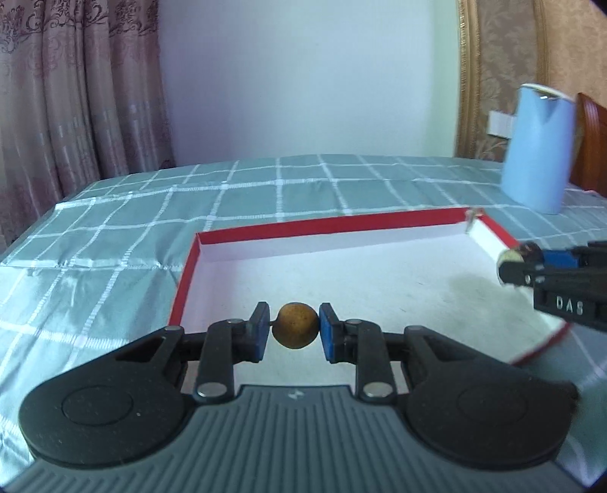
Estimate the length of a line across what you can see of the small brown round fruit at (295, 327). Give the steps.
True size ~ 2.5 cm
Opposite edges: (286, 347), (307, 304)
Size in pixels = sqrt((307 - 286)**2 + (347 - 304)**2) = 48 px
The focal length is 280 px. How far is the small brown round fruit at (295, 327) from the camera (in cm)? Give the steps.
Distance = focal length * true size / size in pixels = 280 * 2.5 / 48 = 14.6 cm
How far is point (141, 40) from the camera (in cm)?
86.1
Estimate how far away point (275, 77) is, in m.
0.98
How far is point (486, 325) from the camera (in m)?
0.19
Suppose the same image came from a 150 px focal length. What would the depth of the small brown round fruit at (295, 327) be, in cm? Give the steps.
Distance = focal length * true size / size in pixels = 150 * 2.5 / 48 = 7.8 cm
